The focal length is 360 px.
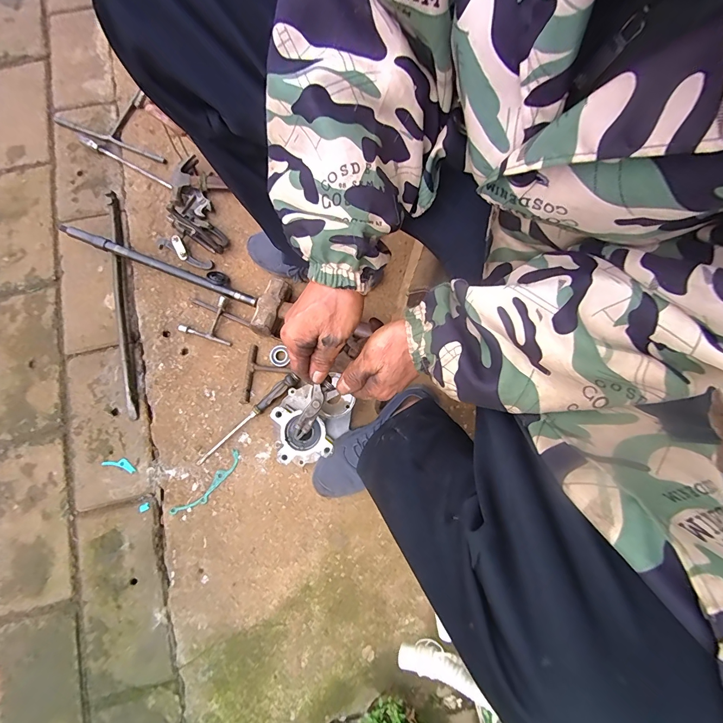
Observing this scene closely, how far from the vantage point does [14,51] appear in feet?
3.358

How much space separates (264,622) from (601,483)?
0.629m

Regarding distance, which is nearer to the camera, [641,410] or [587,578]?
[587,578]

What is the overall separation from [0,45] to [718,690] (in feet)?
6.050

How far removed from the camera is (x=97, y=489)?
2.179ft

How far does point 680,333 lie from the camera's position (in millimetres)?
238

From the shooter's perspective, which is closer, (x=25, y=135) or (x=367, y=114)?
(x=367, y=114)

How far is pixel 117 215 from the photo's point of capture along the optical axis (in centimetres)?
80.9

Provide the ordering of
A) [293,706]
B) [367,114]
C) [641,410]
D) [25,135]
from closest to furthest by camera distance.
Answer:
[641,410], [367,114], [293,706], [25,135]

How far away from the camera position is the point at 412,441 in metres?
0.493

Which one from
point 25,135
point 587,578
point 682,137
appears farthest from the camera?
point 25,135

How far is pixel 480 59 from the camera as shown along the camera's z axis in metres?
0.206

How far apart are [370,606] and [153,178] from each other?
101.2cm

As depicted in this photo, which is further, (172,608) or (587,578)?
(172,608)

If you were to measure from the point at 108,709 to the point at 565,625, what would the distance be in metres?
0.791

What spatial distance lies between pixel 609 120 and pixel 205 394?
705mm

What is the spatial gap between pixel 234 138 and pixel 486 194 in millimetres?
281

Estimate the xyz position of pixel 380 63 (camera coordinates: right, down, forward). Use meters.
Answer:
(0.015, -0.225, 0.269)

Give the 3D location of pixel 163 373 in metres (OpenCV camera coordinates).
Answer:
(-0.397, 0.023, 0.714)

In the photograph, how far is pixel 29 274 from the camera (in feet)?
2.579

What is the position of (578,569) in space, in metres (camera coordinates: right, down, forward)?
(0.124, 0.119, 0.203)

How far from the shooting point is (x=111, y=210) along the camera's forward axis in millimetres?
811

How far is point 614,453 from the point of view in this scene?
0.784 feet
